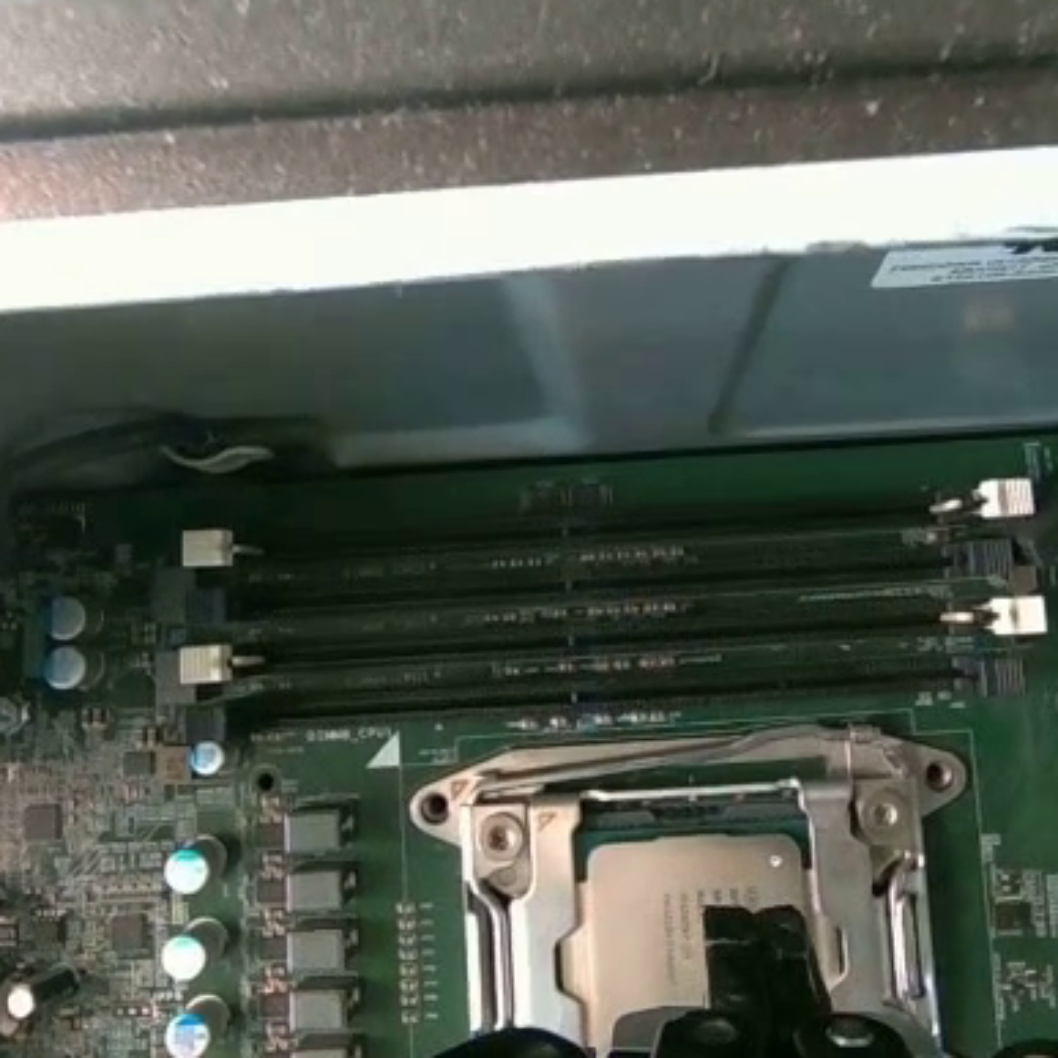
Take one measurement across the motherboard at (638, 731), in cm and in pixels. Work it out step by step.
Actual span ~ 9.9 cm
Edges: (638, 460), (638, 1015)
Span in the image = 1015 - 460 = 555 px
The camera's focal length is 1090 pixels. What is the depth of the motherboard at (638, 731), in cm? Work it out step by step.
Depth = focal length * actual span / span in the image = 1090 * 9.9 / 555 = 19.4 cm
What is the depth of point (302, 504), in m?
0.209
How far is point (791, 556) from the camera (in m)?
0.204
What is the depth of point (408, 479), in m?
0.210
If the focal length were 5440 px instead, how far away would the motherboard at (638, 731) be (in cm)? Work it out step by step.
Depth = focal length * actual span / span in the image = 5440 * 9.9 / 555 = 97.0 cm
